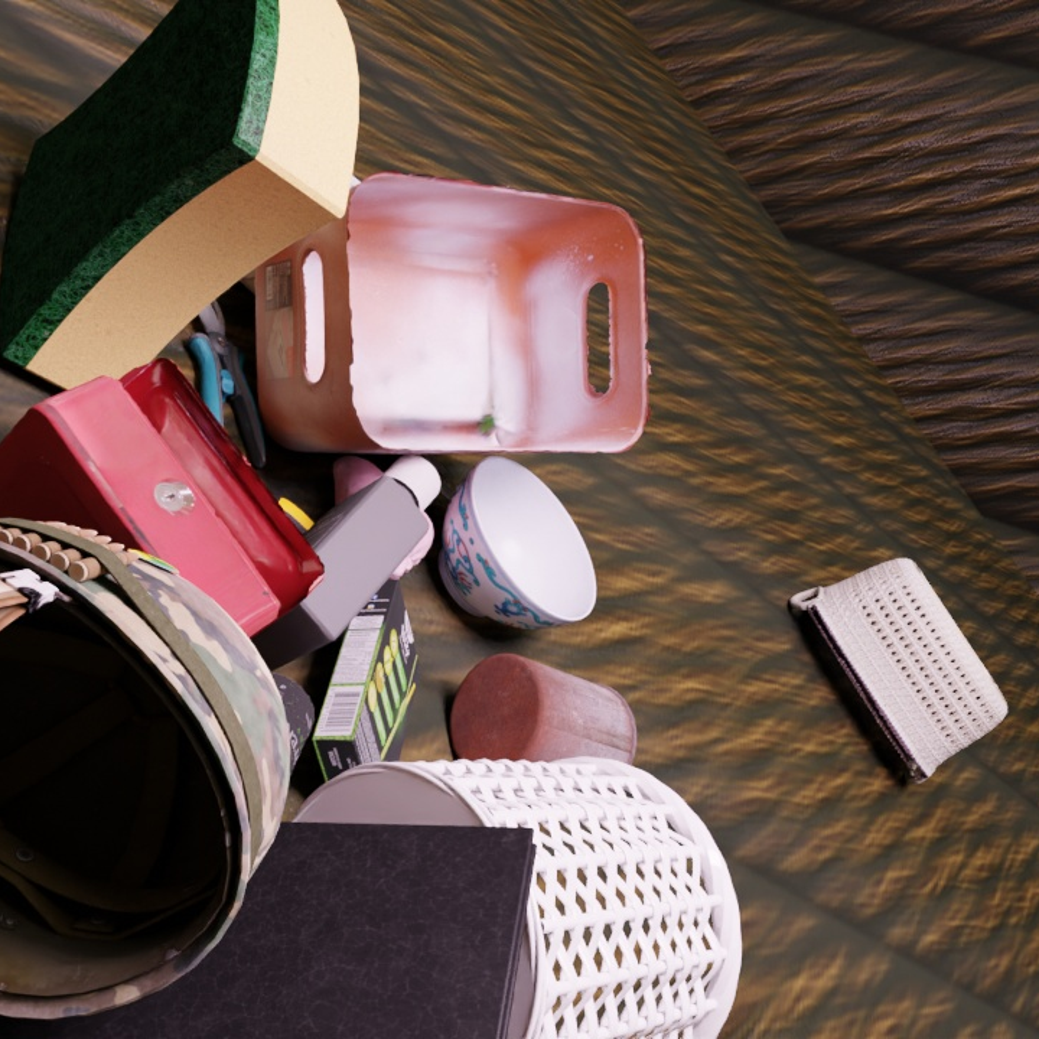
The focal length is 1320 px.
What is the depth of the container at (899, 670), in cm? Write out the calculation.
Edge pixels: (846, 578), (965, 748)
Actual size ~ 24.1 cm
Size in the image = sqrt((965 - 846)**2 + (748 - 578)**2) = 208 px
Depth = focal length * actual size / size in the image = 1320 * 24.1 / 208 = 152.9 cm
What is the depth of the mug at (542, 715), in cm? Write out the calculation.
Edge pixels: (448, 715), (636, 720)
Actual size ~ 13.5 cm
Size in the image = sqrt((636 - 448)**2 + (720 - 715)**2) = 188 px
Depth = focal length * actual size / size in the image = 1320 * 13.5 / 188 = 94.8 cm
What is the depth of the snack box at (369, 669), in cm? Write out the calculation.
Edge pixels: (394, 580), (350, 769)
Actual size ~ 12.2 cm
Size in the image = sqrt((394 - 350)**2 + (769 - 580)**2) = 194 px
Depth = focal length * actual size / size in the image = 1320 * 12.2 / 194 = 83.0 cm
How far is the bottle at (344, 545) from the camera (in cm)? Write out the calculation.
Edge pixels: (256, 646), (439, 476)
Actual size ~ 15.9 cm
Size in the image = sqrt((439 - 256)**2 + (646 - 476)**2) = 250 px
Depth = focal length * actual size / size in the image = 1320 * 15.9 / 250 = 84.0 cm
